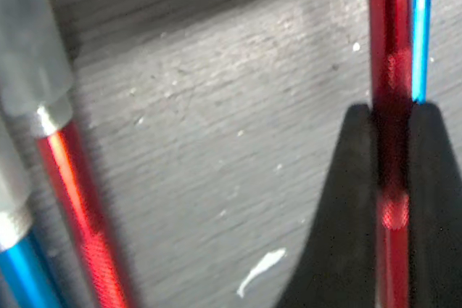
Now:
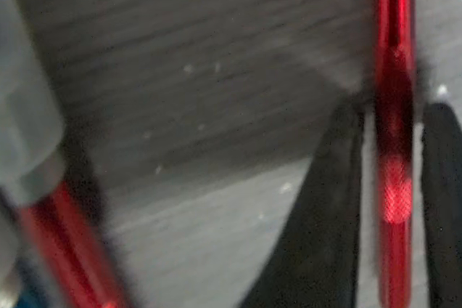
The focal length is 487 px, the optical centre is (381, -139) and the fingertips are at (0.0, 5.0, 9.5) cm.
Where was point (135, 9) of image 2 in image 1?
out of view
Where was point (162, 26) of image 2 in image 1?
[146, 1]
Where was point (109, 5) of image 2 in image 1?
out of view
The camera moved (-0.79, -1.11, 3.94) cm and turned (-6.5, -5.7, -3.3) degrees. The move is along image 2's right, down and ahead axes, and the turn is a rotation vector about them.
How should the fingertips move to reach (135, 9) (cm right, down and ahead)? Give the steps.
Same point in image 1: out of view, so can't triangulate
Depth by eye ≈ 7.8 cm
Right of the camera ≈ -3.9 cm
Down from the camera ≈ 2.2 cm
From the fingertips = (right, down, depth) − fingertips = (-3.9, 2.2, 7.8) − (0.0, 5.0, 9.5) = (-3.9, -2.8, -1.7) cm
Between the fingers? no
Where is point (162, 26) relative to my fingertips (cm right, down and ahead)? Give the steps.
Same point in image 1: (146, 1)
Lens distortion: small
With the camera's turn undone = (146, 1) rotated by (6.5, 5.7, 3.3) degrees = (202, -73)
Shift in y = -73 − 26 = -99 px
Pixels from centre = -73 − (-139) = 66 px
Depth = (focal length × move down − pixels from centre × move ahead) / shift = (487 × (-1.11) − 66 × 3.94) / (-99) = (-540.57 − 260.04) / (-99) = -800.61 / (-99) = 8.1 cm
Right of the camera = (x − centre x) × depth / focal length = (162 − 381) × 8.1 / 487 = -3.6 cm
Down from the camera = (y − centre y) × depth / focal length = (26 − (-139)) × 8.1 / 487 = 2.7 cm
From the fingertips = (right, down, depth) − fingertips = (-3.6, 2.7, 8.1) − (0.0, 5.0, 9.5) = (-3.6, -2.3, -1.4) cm
Between the fingers? no
